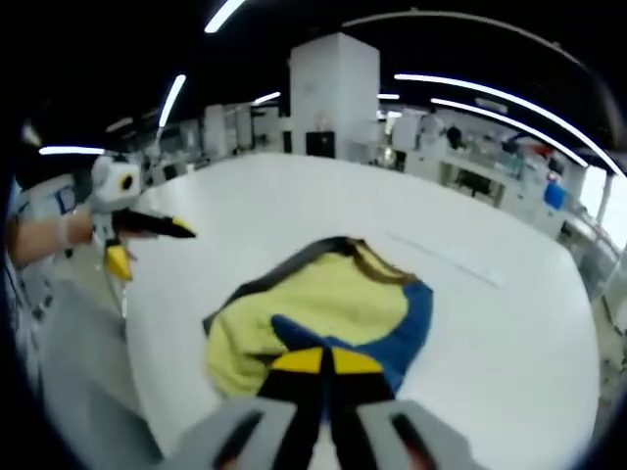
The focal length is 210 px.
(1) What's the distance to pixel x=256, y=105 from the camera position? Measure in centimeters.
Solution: 441 cm or so.
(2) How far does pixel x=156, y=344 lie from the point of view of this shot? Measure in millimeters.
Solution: It's 219 mm away.
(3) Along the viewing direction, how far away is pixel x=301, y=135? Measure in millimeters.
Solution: Estimated at 2732 mm.
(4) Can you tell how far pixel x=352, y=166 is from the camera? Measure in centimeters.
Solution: Estimated at 106 cm.
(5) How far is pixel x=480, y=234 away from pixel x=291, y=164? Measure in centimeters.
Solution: It's about 103 cm.
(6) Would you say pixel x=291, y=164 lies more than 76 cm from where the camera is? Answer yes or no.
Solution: Yes
